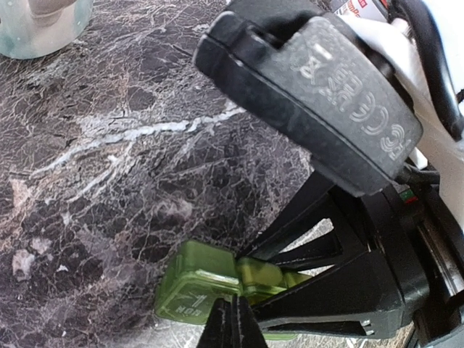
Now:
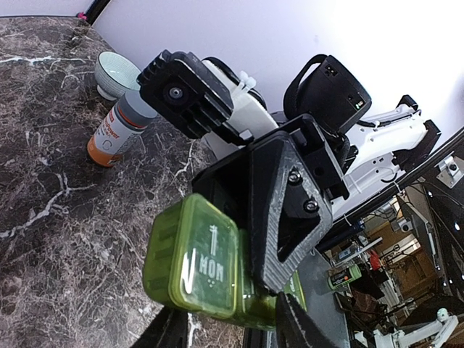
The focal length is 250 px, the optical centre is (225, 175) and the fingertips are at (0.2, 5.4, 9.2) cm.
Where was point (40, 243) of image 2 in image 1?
[237, 151]
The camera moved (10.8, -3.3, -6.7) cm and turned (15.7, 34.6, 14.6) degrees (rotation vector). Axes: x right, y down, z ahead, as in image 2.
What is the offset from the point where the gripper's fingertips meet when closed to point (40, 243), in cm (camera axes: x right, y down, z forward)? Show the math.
In image 1: (237, 151)
Lens distortion: too large to triangulate
Estimated depth ≈ 19.7 cm
Right of the camera ≈ -18.8 cm
Down from the camera ≈ 6.9 cm
Offset = (right, down, depth) - fingertips = (-18.8, 6.9, 19.7) - (0.2, 5.4, 9.2) = (-19.0, 1.5, 10.5) cm
Between the fingers? no
